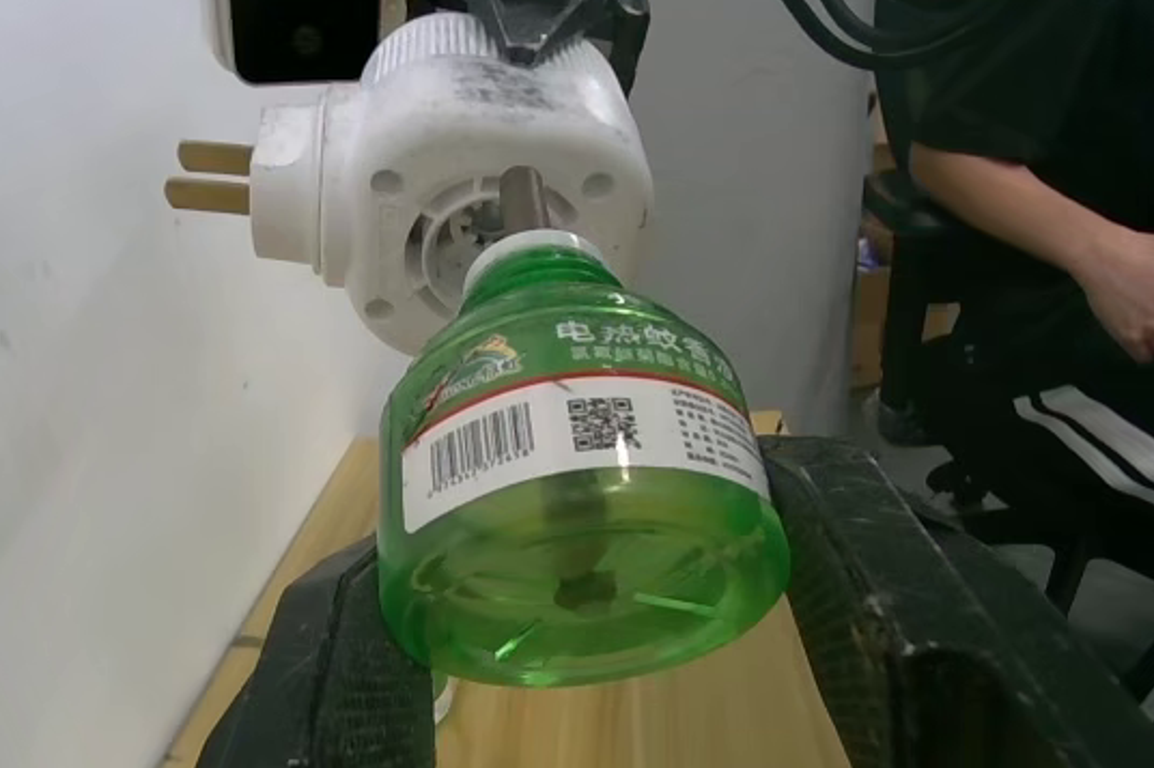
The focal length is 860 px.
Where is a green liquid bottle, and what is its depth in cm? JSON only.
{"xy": [582, 530], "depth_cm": 7.2}
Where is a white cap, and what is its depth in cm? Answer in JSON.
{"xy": [532, 239], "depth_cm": 10.5}
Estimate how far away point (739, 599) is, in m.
0.084
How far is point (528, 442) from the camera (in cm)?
7.5
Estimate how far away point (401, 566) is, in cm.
7.8
